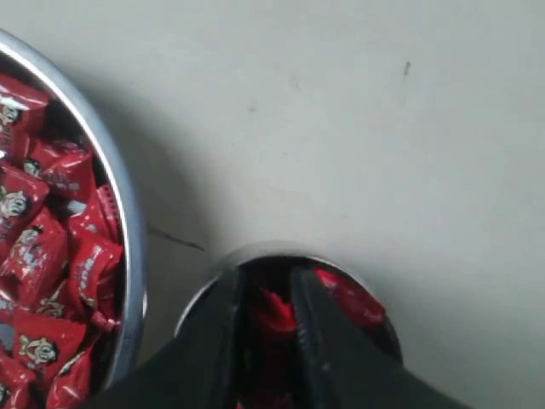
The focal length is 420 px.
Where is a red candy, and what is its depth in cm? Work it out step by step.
Location: (23, 104)
Opposite edges: (24, 84), (24, 158)
Size in pixels = 158 - 84 = 74 px
True size ≈ 3.1 cm
Distance from the camera = focal length * true size / size in pixels = 420 * 3.1 / 74 = 17.6 cm
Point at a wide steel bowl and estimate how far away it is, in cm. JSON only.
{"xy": [21, 61], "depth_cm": 17.0}
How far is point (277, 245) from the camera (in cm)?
20.0
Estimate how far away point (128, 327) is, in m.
0.16
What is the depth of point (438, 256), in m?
0.20
